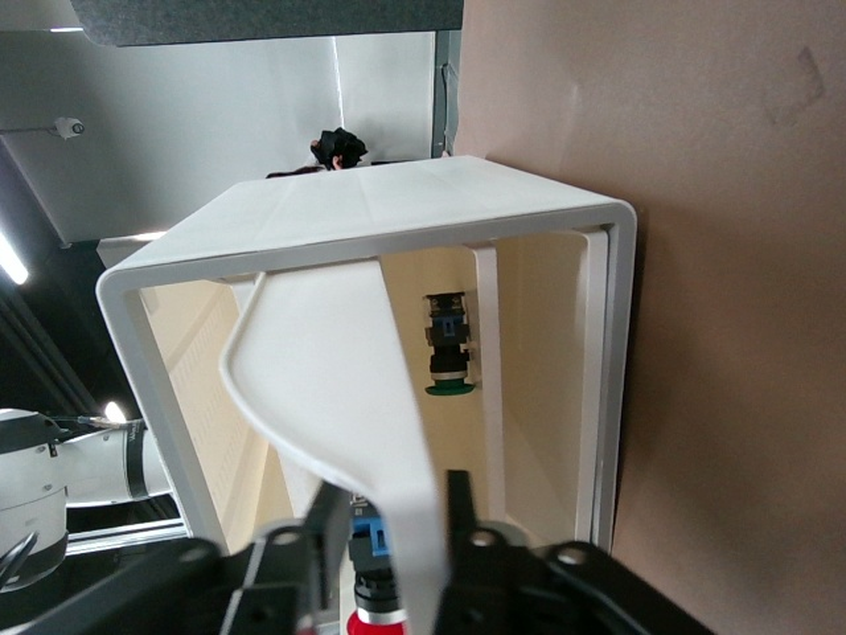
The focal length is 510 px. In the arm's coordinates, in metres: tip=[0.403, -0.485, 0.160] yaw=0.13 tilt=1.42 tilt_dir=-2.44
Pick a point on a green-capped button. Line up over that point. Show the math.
Green-capped button: at (448, 351)
Where the gripper would land: (843, 436)
Error right in the picture ≈ -0.200 m
Error up in the picture ≈ -0.110 m, after correcting for the viewing angle (in raw pixels, the point is above the landing spot)
Picture right, in the arm's axes = (cos(yaw), sin(yaw)) = (cos(0.13), sin(0.13)) = (0.992, 0.130)
Picture up, in the arm's axes = (-sin(yaw), cos(yaw)) = (-0.130, 0.992)
Move = error right * picture right + error up * picture up = -0.200 * (0.992, 0.130) + (-0.110) * (-0.130, 0.992) = (-0.184, -0.135) m
Target = tip + move = (0.403, -0.485) + (-0.184, -0.135) = (0.219, -0.620) m
Length of the move = sqrt((-0.184)^2 + (-0.135)^2) = 0.228 m
Lined up to begin with (within 0.02 m)? 0.228 >= 0.02, so no
